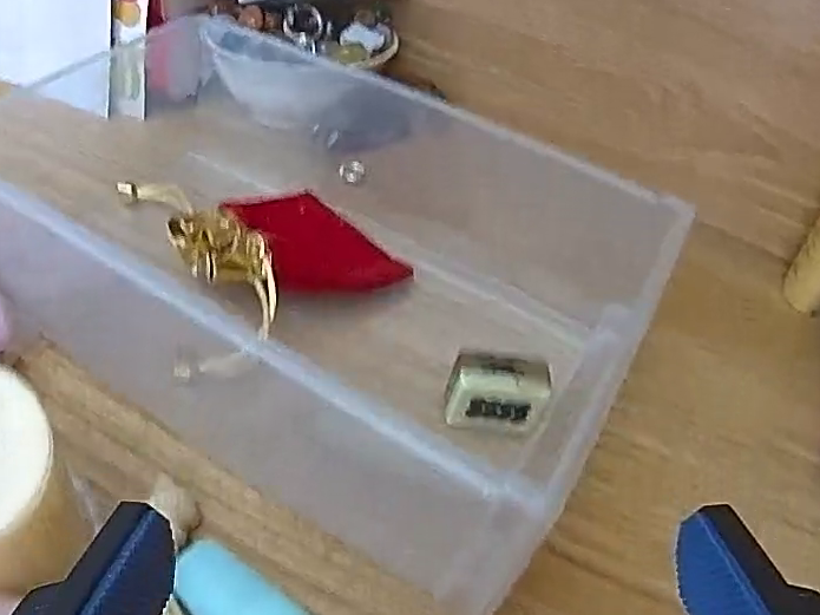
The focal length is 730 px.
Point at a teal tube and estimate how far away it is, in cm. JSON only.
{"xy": [246, 610], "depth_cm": 19.4}
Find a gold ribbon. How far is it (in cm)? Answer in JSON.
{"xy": [222, 244], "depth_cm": 27.7}
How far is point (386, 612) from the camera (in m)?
0.21
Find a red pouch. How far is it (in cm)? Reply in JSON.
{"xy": [328, 244], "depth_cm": 31.9}
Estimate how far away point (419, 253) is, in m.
0.34
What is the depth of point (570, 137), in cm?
41.9
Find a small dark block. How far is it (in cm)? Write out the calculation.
Location: (496, 394)
Opposite edges: (446, 387), (551, 396)
Span in the image = sqrt((551 - 446)^2 + (396 - 387)^2) = 105 px
Actual span ≈ 3.7 cm
Distance = focal length * actual span / span in the image = 730 * 3.7 / 105 = 25.7 cm
